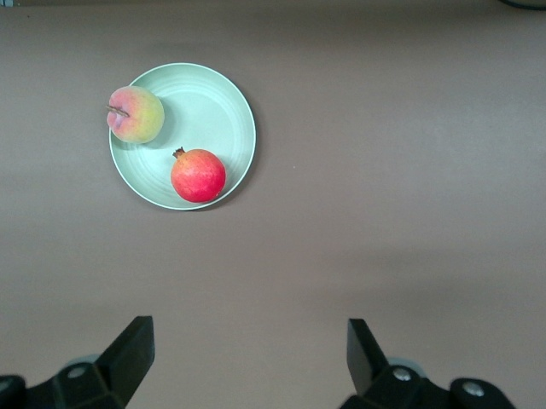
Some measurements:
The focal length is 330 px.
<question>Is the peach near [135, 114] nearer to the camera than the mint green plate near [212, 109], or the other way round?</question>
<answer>Pretty sure it's the peach.</answer>
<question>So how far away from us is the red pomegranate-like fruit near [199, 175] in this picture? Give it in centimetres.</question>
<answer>Depth: 47.1 centimetres.</answer>
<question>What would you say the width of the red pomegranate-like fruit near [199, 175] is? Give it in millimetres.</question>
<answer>roughly 78 millimetres</answer>
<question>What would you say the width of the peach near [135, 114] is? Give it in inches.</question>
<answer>Roughly 3.0 inches.</answer>
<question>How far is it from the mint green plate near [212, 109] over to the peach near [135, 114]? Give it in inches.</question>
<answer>Around 4.8 inches, point to point.</answer>
